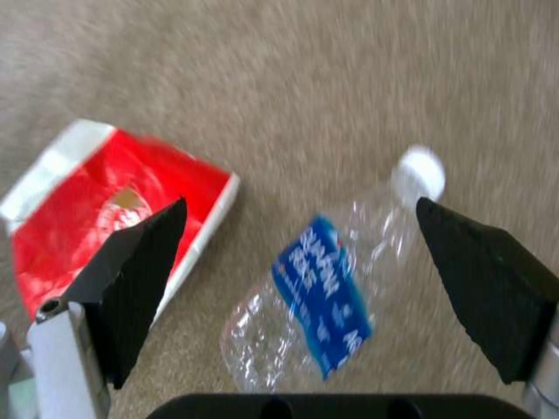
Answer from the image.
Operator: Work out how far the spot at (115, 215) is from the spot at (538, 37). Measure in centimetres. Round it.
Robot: 36 cm
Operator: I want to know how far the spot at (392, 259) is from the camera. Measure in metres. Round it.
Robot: 0.22 m
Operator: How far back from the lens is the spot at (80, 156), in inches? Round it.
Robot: 8 in
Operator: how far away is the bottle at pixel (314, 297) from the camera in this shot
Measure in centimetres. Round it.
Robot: 18 cm
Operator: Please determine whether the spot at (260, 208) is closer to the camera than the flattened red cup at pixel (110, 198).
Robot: no
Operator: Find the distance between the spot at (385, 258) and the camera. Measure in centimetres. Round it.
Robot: 22 cm
